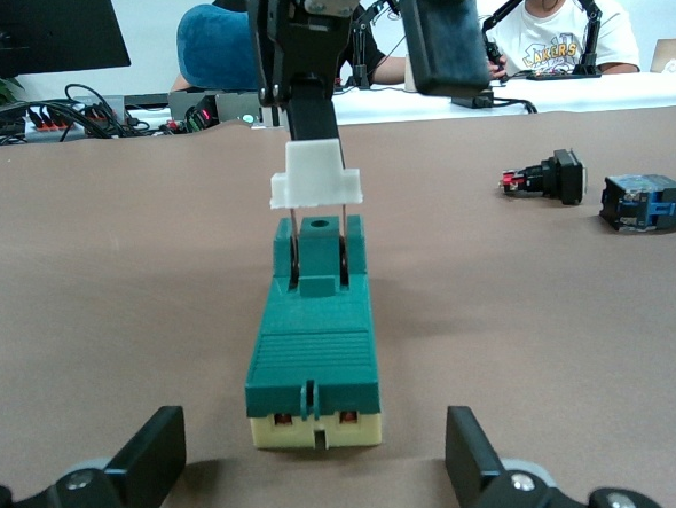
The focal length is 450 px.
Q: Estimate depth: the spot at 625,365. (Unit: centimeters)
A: 18.0 cm.
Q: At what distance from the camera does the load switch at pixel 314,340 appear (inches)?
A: 6.3 in.
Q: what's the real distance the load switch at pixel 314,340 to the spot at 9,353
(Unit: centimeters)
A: 15.7 cm.
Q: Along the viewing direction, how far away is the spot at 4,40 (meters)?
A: 0.886 m.
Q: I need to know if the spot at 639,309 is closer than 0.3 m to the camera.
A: Yes.
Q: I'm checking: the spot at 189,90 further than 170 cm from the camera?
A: No.
